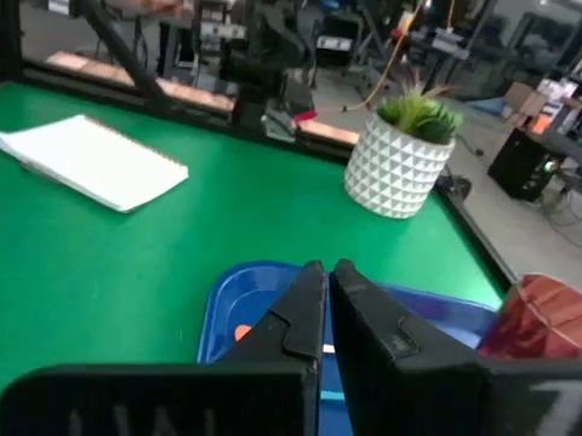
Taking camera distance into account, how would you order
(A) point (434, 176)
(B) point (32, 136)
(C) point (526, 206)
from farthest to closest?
(C) point (526, 206) → (A) point (434, 176) → (B) point (32, 136)

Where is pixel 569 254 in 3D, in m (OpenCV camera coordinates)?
(1.905, 0.252, 2.648)

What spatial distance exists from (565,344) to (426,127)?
1.090 ft

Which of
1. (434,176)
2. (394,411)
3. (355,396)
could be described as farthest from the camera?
(434,176)

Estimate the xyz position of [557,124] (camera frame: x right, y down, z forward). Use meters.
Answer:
(2.250, -0.795, 3.263)

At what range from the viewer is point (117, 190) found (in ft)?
1.422

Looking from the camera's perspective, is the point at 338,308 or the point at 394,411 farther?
the point at 338,308

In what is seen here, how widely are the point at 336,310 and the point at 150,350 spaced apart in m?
0.252

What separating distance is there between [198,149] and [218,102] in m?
0.170

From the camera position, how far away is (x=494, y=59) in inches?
180.00

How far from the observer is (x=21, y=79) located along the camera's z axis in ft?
1.899

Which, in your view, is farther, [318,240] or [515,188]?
[515,188]

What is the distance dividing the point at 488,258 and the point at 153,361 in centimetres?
47.1

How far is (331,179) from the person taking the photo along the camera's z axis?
0.627 meters

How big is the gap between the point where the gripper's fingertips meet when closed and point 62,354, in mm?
255

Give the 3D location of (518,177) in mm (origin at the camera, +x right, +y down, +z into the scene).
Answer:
(1871, -335, 3195)

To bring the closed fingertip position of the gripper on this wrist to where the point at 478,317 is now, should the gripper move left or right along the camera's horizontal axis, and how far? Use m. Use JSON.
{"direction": "right", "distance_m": 0.196}

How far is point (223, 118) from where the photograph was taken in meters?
0.661

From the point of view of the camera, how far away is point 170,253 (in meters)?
0.391

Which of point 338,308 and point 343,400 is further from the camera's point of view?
point 343,400

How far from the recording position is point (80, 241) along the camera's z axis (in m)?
0.368

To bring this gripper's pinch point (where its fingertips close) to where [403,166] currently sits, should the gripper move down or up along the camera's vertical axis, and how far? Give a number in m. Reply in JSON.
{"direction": "up", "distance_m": 0.089}

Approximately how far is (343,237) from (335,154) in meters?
0.228

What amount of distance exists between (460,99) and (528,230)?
8.593 ft

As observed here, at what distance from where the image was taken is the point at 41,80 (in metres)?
0.585

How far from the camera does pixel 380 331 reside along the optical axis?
68 millimetres

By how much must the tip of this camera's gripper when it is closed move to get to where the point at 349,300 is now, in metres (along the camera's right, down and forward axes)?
(0.000, 0.000, -0.027)
